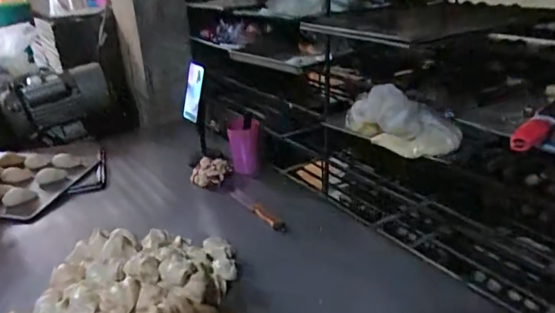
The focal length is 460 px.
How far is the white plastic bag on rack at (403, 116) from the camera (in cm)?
91.5
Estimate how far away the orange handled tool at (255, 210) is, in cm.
110.8
